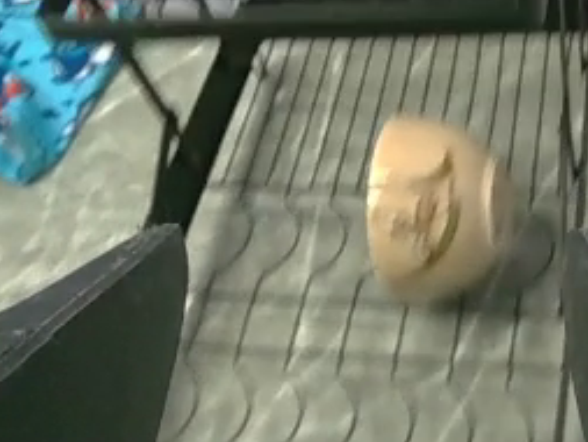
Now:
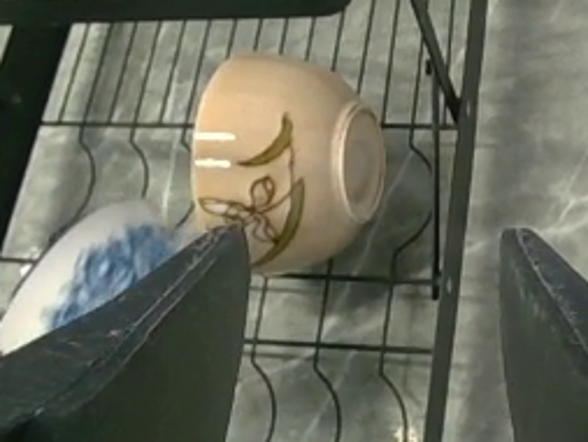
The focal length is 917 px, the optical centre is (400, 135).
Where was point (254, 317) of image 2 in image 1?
[388, 349]
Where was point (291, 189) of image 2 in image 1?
[449, 207]
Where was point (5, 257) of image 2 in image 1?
hidden
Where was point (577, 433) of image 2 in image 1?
on the gripper
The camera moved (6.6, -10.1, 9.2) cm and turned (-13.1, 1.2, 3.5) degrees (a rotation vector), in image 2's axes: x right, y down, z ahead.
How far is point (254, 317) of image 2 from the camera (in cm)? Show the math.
Match in image 1: (388, 349)
Lens distortion: small
Corrected for the turn = (388, 349) rotated by (13.1, -1.2, -3.5) degrees = (376, 137)
Disparity in y = 137 − 317 = -180 px
Pixels from centre = 137 − 135 = 2 px
Depth = (focal length × move down − pixels from centre × move ahead) / disparity = (917 × (-10.1) − 2 × 9.2) / (-180) = (-9261.7 − 18.4) / (-180) = -9280.1 / (-180) = 51.6 cm
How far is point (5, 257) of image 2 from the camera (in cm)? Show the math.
Match in image 1: hidden, so can't triangulate
Depth ≈ 56.6 cm
